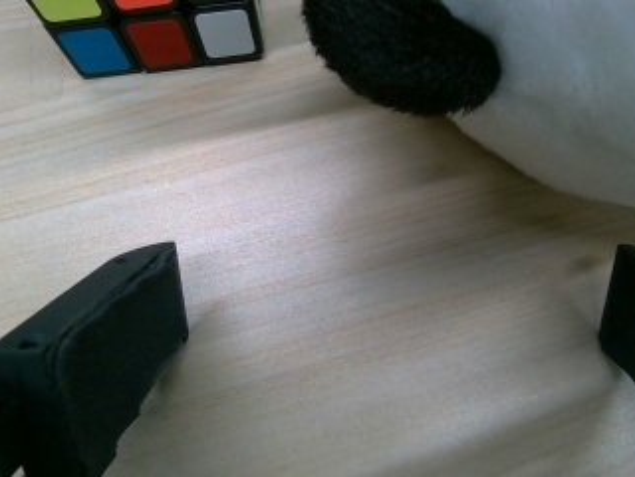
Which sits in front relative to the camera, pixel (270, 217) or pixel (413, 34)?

Pixel (413, 34) is closest.

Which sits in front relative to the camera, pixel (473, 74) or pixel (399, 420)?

Pixel (473, 74) is closest.

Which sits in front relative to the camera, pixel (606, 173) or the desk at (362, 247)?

Pixel (606, 173) is closest.

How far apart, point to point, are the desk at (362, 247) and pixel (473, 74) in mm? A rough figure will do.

Straight line: 52 millimetres.

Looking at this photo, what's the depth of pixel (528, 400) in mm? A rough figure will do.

Somewhere near 89 millimetres.

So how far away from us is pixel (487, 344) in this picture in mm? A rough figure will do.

Close to 94 millimetres.

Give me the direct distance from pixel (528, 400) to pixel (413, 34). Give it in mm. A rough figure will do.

Best guess: 77 millimetres.

